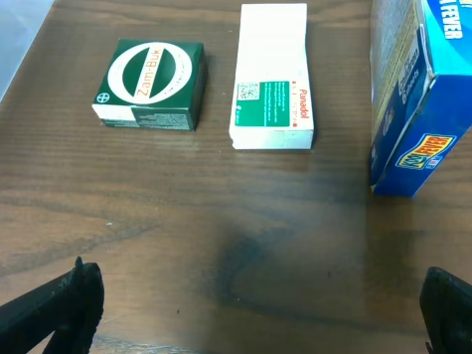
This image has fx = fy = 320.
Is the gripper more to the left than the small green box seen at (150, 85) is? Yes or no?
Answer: No
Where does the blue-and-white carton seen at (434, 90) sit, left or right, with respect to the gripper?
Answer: Right
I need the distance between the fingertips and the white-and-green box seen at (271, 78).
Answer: Roughly 151 millimeters
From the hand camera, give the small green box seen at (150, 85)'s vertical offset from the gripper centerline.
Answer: Up 36 millimeters
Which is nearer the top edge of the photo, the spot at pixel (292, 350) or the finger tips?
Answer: The finger tips
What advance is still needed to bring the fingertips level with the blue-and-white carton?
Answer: Roughly 50 millimeters
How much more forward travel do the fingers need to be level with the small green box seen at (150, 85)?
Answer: Roughly 143 millimeters
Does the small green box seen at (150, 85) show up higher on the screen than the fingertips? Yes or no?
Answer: Yes
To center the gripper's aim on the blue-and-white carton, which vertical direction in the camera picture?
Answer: Up
